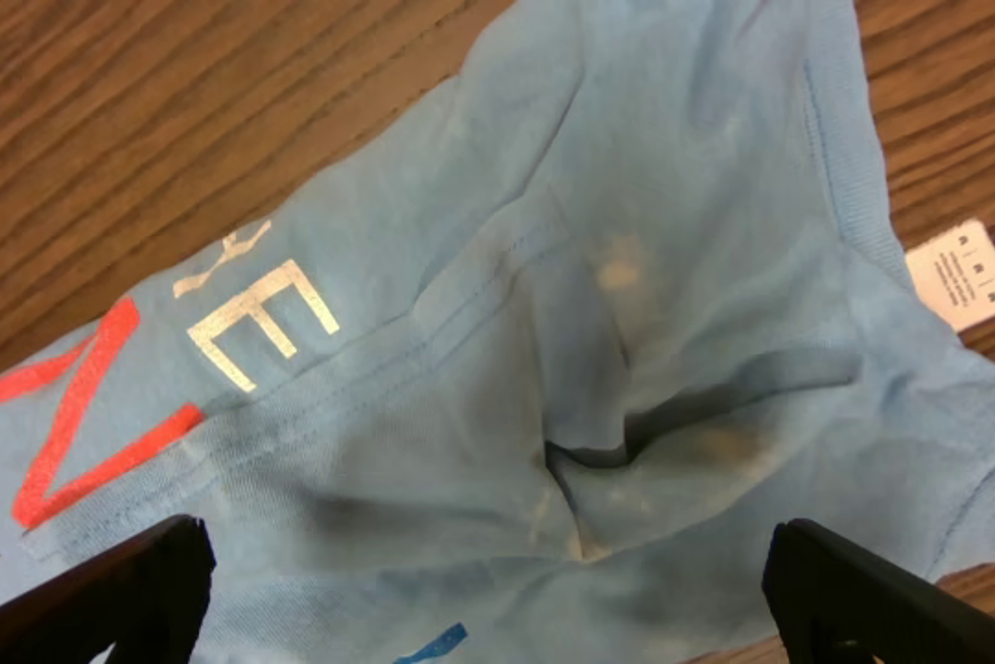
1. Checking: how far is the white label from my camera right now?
6.4 inches.
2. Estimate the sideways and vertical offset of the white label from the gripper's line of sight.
5.1 inches right and 0.6 inches up.
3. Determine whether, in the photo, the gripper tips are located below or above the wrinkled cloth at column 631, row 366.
Below.
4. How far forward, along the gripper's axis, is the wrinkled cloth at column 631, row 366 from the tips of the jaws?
2.8 inches.
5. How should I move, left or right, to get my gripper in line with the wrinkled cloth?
Right.
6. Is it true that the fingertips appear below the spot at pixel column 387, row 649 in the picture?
No.
